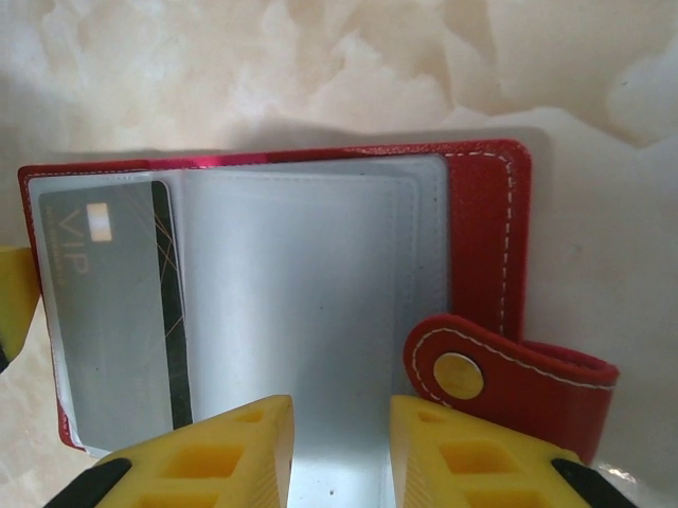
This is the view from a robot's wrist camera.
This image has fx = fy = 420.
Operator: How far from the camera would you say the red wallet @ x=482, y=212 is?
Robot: approx. 3.3 inches
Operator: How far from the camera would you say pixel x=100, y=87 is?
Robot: approx. 5.0 inches
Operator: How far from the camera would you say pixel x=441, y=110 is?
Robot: approx. 3.4 inches
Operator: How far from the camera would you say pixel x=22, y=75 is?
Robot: approx. 5.6 inches
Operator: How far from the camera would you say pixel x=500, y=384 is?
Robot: approx. 3.0 inches
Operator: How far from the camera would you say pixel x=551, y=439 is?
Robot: approx. 2.9 inches
